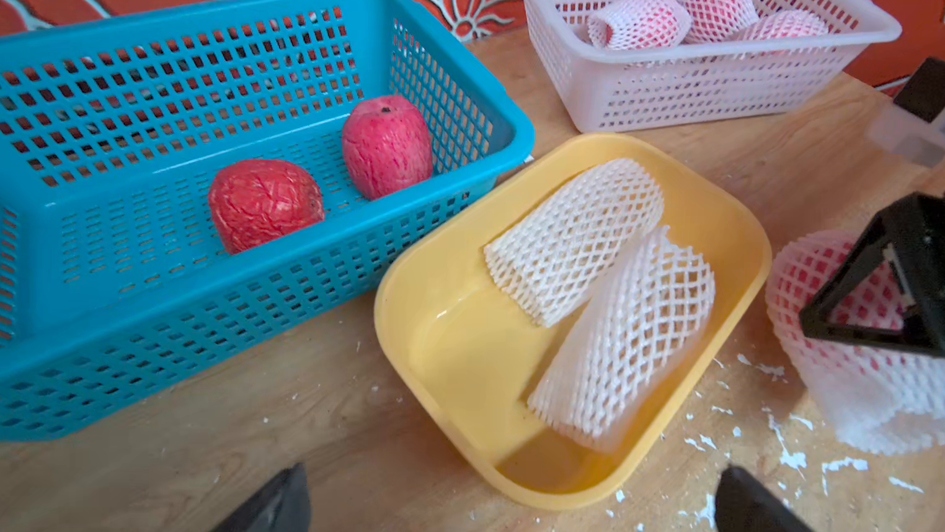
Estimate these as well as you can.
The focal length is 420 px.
Question: What's the horizontal offset of the blue basket located at (82,293) from the tool tip in this view? A rough figure will do. Say it as you would aloud.
Answer: Left thirty centimetres

Question: With 36 centimetres more along my pointing direction, would I still be short of the blue basket located at (82,293)? Write 1 for yes and 0 for no.
Answer: 0

